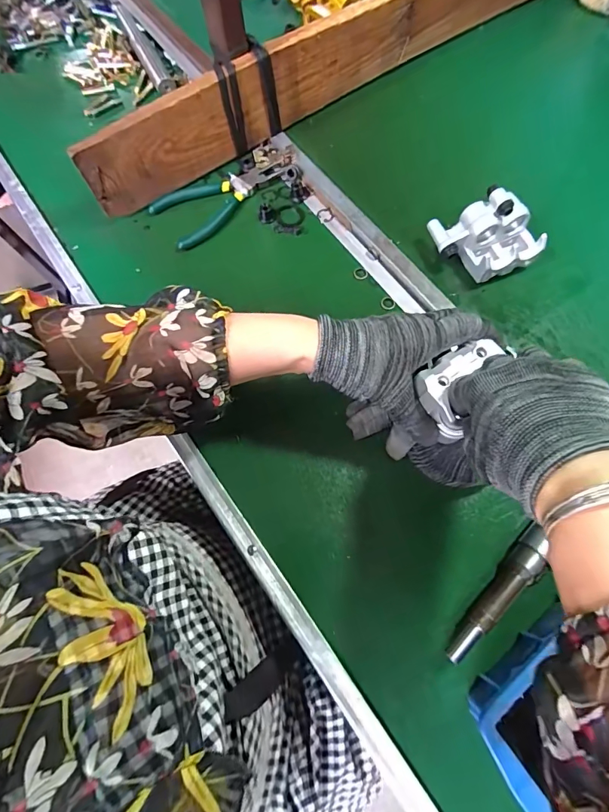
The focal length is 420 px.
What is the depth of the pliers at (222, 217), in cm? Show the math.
Edge pixels: (148, 211), (290, 166)
True size parallel to the image plane ≈ 17.2 cm
Size in the image = √((290 - 148)² + (211 - 166)²) = 149 px
Distance from the camera = focal length × true size / size in the image = 420 × 17.2 / 149 = 48.5 cm
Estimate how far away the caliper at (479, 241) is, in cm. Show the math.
Edge pixels: (440, 254), (527, 207)
True size parallel to the image plane ≈ 10.3 cm
Size in the image = √((527 - 440)² + (254 - 207)²) = 99 px
Distance from the camera = focal length × true size / size in the image = 420 × 10.3 / 99 = 43.7 cm
